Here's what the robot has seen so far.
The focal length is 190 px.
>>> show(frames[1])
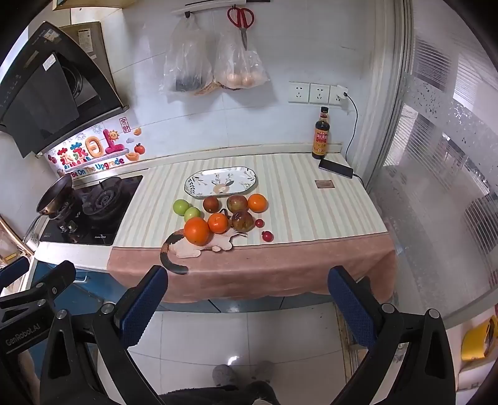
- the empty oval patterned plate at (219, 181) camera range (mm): 748
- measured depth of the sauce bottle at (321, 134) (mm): 729
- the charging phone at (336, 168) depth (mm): 767
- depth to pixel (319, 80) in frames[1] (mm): 598
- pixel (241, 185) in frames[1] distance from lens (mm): 722
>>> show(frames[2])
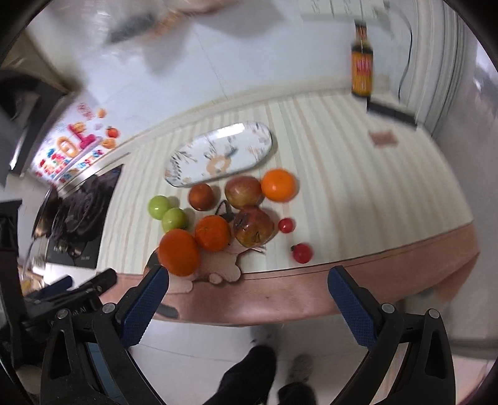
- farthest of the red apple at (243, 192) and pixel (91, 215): pixel (91, 215)
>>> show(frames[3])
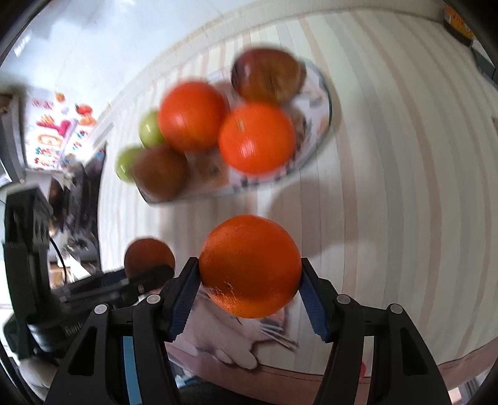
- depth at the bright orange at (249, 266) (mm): 96
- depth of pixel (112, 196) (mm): 361
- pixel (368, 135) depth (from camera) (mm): 138
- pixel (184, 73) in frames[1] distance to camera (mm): 482
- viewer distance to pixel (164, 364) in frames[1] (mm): 868
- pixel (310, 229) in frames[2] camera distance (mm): 329
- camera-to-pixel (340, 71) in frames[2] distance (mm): 411
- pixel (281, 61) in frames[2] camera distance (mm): 404
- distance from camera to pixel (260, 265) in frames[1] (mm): 518
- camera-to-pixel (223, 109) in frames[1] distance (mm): 710
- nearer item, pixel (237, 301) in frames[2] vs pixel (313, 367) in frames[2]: pixel (237, 301) in frames[2]
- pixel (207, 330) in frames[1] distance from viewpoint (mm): 1046
